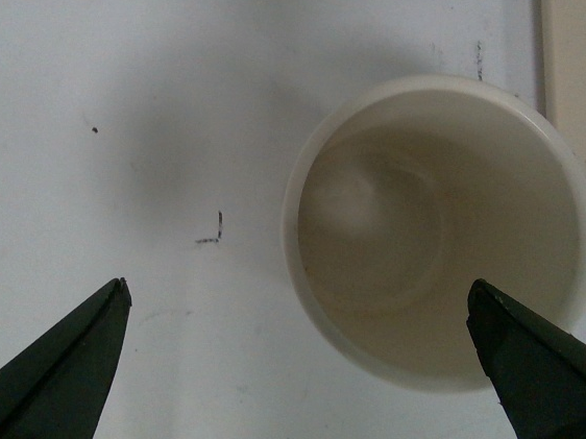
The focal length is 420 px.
Do I correct left or right to get aligned with the mug? Format: JSON

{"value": "right"}

How far ahead along the tool axis is the mug from the TCP? Report lengths in mm. Format: JSON

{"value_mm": 85}

